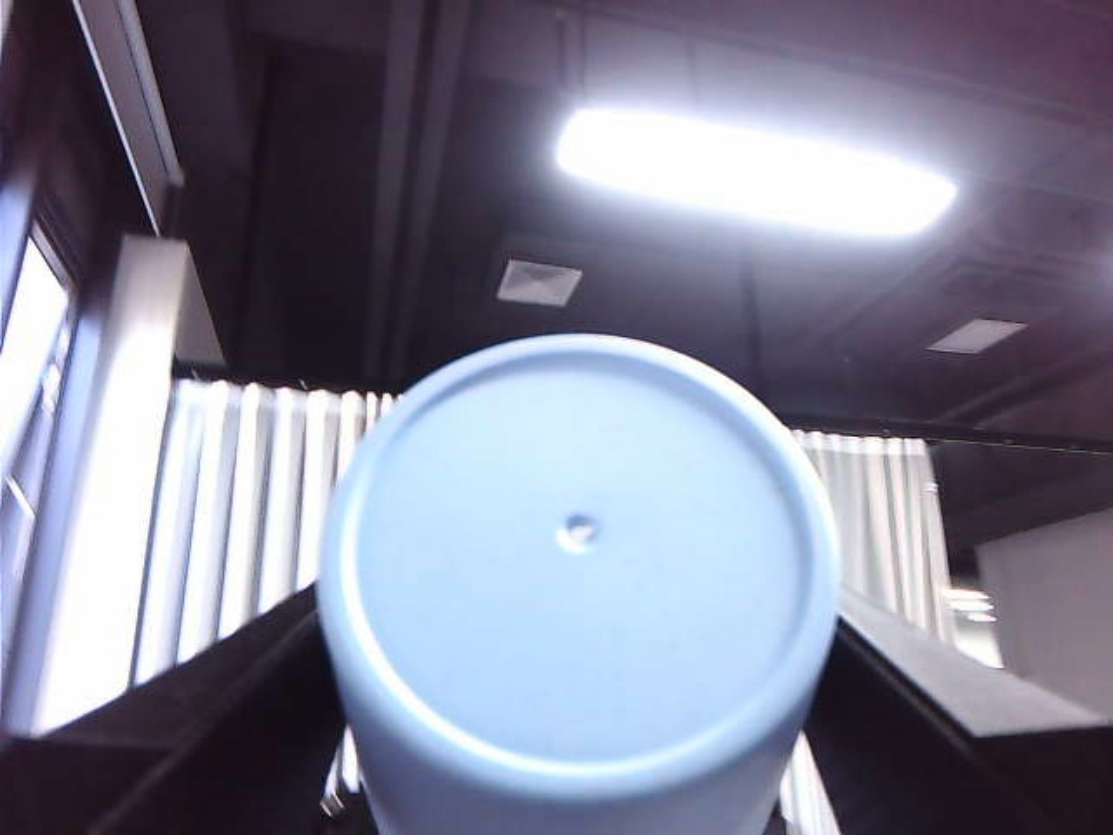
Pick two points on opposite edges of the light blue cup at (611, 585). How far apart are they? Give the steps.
Physical size: about 5.9 cm
Endpoints: (319, 585), (839, 585)
Size in the image = 839 - 319 = 520 px
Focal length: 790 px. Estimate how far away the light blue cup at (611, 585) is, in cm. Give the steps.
Distance = focal length * physical size / size in the image = 790 * 5.9 / 520 = 9.0 cm
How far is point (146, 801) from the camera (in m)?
0.076
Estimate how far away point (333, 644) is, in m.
0.085
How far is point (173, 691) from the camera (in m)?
0.086
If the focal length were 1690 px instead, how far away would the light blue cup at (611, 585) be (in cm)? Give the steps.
Distance = focal length * physical size / size in the image = 1690 * 5.9 / 520 = 19.2 cm
